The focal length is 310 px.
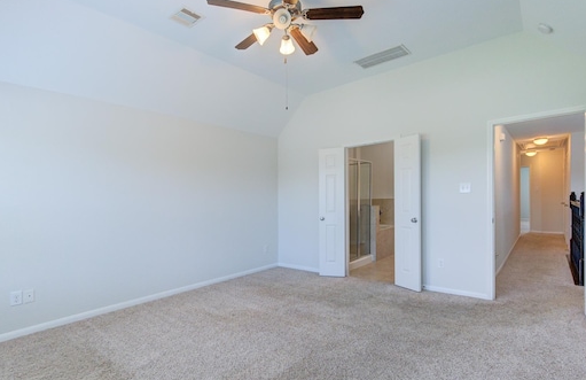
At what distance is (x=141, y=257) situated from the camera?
3.77 m

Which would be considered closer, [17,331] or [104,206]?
[17,331]

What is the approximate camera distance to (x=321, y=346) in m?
2.53

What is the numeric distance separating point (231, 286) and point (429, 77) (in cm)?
392

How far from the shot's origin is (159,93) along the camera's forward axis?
3813 millimetres

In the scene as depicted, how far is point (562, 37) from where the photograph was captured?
118 inches

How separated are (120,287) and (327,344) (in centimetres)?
255

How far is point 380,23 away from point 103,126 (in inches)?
125

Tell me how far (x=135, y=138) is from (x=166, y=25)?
1.39 meters

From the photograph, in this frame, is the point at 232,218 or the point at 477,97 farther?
the point at 232,218

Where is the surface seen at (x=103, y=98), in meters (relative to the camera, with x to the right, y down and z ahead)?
(-2.13, -1.02, 3.47)

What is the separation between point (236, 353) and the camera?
2.45 meters

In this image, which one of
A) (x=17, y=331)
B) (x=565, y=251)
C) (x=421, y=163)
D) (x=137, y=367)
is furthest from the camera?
(x=565, y=251)

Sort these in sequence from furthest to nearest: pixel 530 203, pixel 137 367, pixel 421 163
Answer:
pixel 530 203, pixel 421 163, pixel 137 367

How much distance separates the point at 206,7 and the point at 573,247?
634cm

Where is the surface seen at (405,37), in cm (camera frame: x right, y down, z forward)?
(122, -166, 345)

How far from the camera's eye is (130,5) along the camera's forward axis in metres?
2.74

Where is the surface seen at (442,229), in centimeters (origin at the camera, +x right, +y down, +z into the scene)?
(192, 51, 397)

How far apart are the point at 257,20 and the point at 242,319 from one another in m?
2.99

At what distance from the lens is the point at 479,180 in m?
3.69

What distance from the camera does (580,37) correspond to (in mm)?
2775

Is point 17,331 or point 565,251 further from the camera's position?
point 565,251

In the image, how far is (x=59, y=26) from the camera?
274cm
